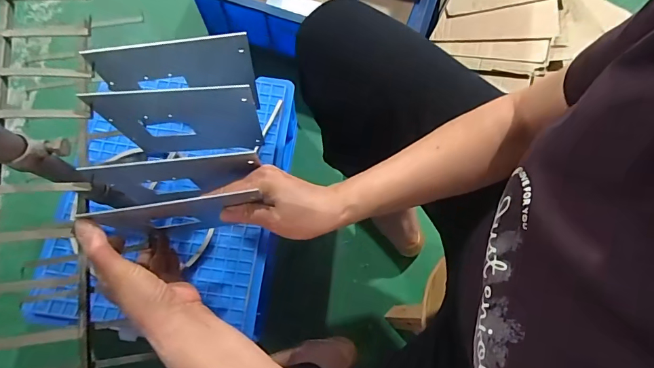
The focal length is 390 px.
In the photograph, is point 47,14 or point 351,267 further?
point 47,14

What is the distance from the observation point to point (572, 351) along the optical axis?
188mm

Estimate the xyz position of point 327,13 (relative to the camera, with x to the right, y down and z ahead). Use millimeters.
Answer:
(0, -216, 499)

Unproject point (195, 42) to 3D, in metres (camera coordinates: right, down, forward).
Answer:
(-0.130, -0.140, 0.389)

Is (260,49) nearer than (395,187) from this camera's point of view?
No

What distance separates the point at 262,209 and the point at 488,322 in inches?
8.48

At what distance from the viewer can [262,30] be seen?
84.6 centimetres

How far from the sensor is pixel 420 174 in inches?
15.17

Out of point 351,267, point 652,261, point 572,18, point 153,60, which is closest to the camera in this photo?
point 652,261

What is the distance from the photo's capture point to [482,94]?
19.65 inches

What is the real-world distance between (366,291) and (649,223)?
65.3cm

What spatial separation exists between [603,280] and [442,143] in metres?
0.220

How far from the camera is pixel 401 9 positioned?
1011 millimetres

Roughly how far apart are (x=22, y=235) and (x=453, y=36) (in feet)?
2.774

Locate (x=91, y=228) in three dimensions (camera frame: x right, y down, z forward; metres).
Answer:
(-0.202, 0.038, 0.337)

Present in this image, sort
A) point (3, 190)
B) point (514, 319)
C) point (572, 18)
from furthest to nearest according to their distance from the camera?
point (572, 18) > point (3, 190) > point (514, 319)

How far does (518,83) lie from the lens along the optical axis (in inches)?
31.72

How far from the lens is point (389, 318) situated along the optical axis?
2.453ft

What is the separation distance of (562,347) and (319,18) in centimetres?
44.1

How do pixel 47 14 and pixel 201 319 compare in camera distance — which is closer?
pixel 201 319

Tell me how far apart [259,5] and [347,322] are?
650 mm

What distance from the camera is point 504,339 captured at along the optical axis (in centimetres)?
23.0

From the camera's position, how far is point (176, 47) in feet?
1.272
